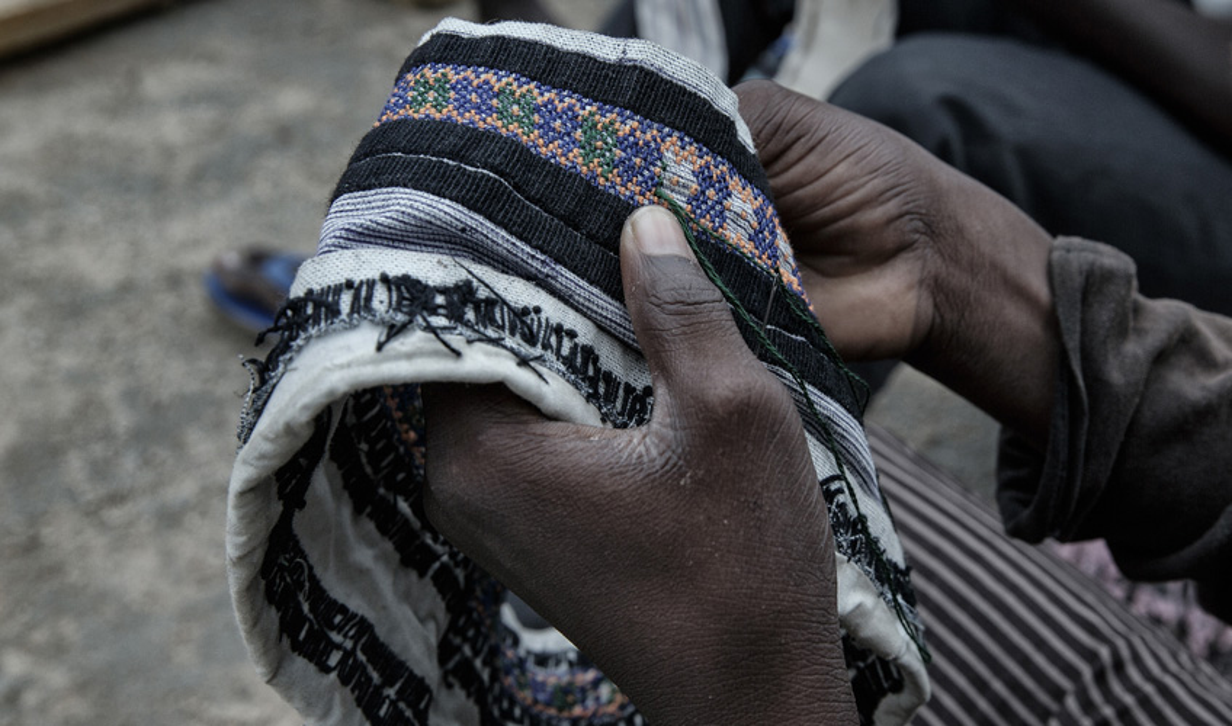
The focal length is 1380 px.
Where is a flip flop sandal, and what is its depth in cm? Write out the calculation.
Pixel: (252, 285)
Edge pixels: (211, 299), (305, 257)
Size in pixels = √((305 - 211)² + (299 - 257)²) = 103 px
True size ≈ 8.9 cm
Depth = focal length · true size / size in pixels = 1380 · 8.9 / 103 = 119.2 cm
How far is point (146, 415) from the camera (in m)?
1.133
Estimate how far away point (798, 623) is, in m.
0.460
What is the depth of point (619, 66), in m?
0.503
